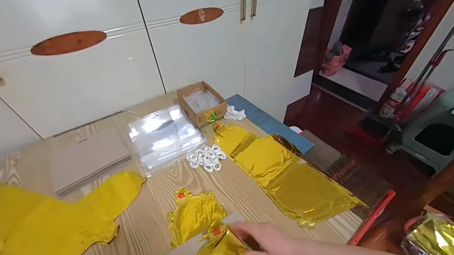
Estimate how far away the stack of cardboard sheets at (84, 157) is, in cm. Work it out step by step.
Edge pixels: (51, 179), (124, 143)
Real size ~ 24.4 cm
Size in the image = sqrt((124 - 51)**2 + (179 - 143)**2) = 81 px
Focal length ~ 190 px
Distance from the camera = focal length * real size / size in the image = 190 * 24.4 / 81 = 57.2 cm
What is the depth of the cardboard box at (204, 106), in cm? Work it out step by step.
Edge pixels: (193, 83), (211, 123)
Real size ~ 16.3 cm
Size in the image = sqrt((211 - 193)**2 + (123 - 83)**2) = 44 px
Distance from the camera = focal length * real size / size in the image = 190 * 16.3 / 44 = 70.4 cm
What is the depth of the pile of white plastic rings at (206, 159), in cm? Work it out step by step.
Edge pixels: (190, 166), (225, 153)
Real size ~ 11.0 cm
Size in the image = sqrt((225 - 190)**2 + (166 - 153)**2) = 37 px
Distance from the camera = focal length * real size / size in the image = 190 * 11.0 / 37 = 56.5 cm
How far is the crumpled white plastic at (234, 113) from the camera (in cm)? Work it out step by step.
Edge pixels: (225, 113), (246, 116)
Real size ~ 7.6 cm
Size in the image = sqrt((246 - 225)**2 + (116 - 113)**2) = 21 px
Distance from the camera = focal length * real size / size in the image = 190 * 7.6 / 21 = 68.8 cm
